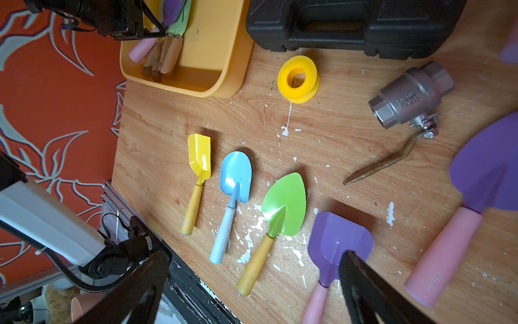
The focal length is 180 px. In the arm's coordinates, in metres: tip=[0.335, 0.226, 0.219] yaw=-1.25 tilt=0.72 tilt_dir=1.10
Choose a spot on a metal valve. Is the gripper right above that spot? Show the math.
Metal valve: at (409, 95)
Going straight down, the gripper lands at: (326, 198)
Offset right in the image ≈ 0.089 m
Offset up in the image ≈ 0.114 m
Image right, in the arm's axes = (cos(yaw), sin(yaw)) = (cos(-1.25), sin(-1.25)) = (0.315, -0.949)
Image up, in the arm's axes = (-sin(yaw), cos(yaw)) = (0.949, 0.315)
Move = offset right × image right + offset up × image up = 0.089 × (0.315, -0.949) + 0.114 × (0.949, 0.315) = (0.136, -0.049) m
Goal = tip + move = (0.335, 0.226) + (0.136, -0.049) = (0.471, 0.177) m
Distance to move = √(0.136² + (-0.049)²) = 0.145 m
Lined up (within 0.02 m)? 0.145 ≥ 0.02, so no
